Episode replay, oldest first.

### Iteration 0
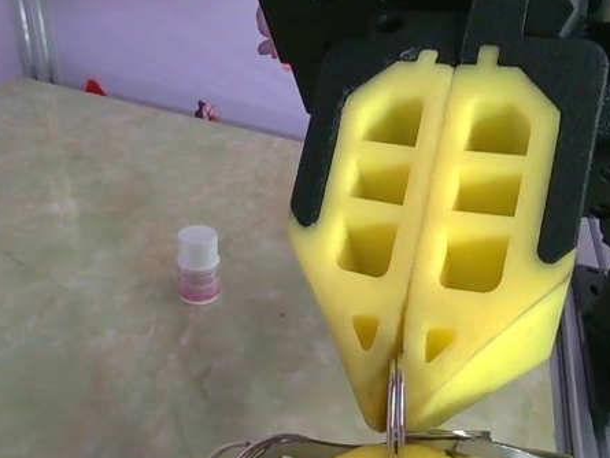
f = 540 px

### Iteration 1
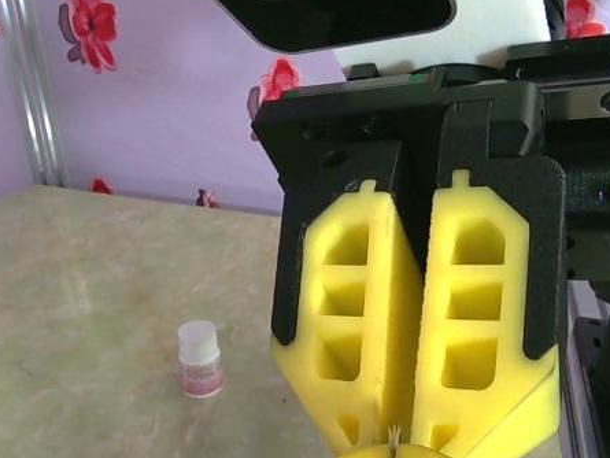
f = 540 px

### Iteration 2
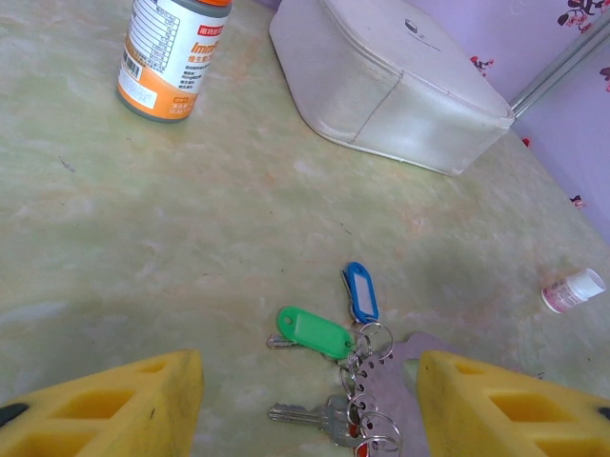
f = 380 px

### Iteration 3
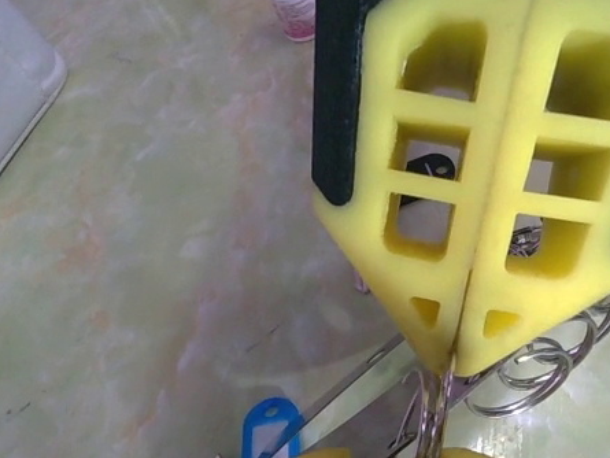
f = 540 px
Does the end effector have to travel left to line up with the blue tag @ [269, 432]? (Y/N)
Y
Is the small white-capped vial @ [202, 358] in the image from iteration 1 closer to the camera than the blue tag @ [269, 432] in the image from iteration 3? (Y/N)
N
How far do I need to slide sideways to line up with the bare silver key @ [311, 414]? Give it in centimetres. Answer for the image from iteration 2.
right: 0.1
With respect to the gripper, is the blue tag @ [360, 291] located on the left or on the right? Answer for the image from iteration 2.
right
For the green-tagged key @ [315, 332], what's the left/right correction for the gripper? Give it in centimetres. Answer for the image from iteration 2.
right: 0.3
